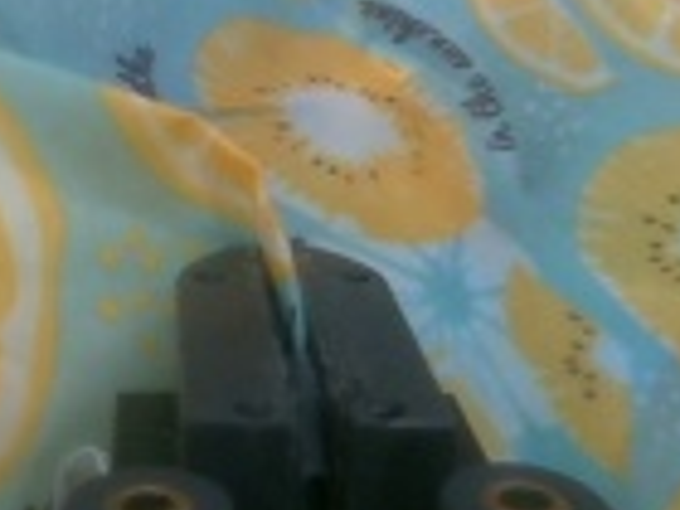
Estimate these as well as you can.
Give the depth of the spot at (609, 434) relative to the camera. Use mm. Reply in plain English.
The spot at (609, 434) sits 138 mm from the camera.
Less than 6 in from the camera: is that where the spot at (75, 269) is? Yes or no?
Yes
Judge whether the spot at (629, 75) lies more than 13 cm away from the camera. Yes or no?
Yes
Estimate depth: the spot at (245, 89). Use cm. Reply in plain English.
The spot at (245, 89) lies at roughly 15.5 cm from the camera.
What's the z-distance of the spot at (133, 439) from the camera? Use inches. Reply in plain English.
In this image, the depth of the spot at (133, 439) is roughly 3.3 in.
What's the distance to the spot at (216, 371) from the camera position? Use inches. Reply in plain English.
The range from the camera to the spot at (216, 371) is 3.2 in.
